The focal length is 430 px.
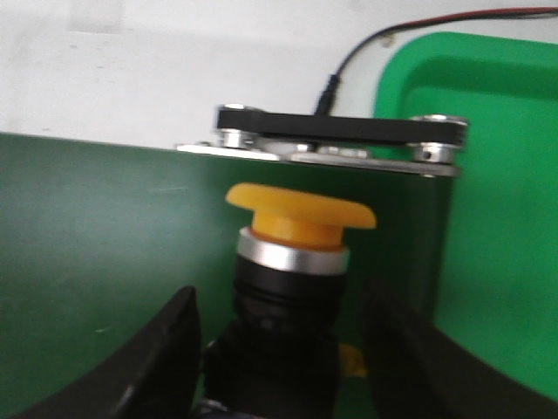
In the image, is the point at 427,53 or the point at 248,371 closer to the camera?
the point at 248,371

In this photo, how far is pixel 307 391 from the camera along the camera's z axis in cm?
9.9

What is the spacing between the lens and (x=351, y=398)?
8.8cm

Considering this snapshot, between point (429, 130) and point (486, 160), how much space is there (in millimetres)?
92

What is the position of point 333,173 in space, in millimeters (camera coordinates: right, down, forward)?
(25, -12, 190)

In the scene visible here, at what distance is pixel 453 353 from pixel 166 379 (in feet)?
0.17

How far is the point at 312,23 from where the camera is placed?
26.2 cm

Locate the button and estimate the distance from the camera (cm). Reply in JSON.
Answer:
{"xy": [296, 253], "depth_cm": 10.6}

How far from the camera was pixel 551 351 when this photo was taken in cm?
26.9

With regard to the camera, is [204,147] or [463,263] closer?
[204,147]

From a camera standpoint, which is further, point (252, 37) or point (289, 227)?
point (252, 37)

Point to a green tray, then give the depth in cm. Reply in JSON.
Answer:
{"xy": [497, 201], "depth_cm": 26.7}

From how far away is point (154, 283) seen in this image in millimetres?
187

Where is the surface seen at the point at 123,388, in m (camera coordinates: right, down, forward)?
(-0.025, 0.031, 0.072)

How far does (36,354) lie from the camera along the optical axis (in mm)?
184

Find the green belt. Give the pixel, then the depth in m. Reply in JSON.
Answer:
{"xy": [105, 245], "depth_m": 0.185}

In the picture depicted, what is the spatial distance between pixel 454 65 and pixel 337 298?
190 mm

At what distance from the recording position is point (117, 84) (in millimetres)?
253

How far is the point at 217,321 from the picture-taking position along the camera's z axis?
9.2cm

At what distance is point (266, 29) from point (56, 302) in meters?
0.19
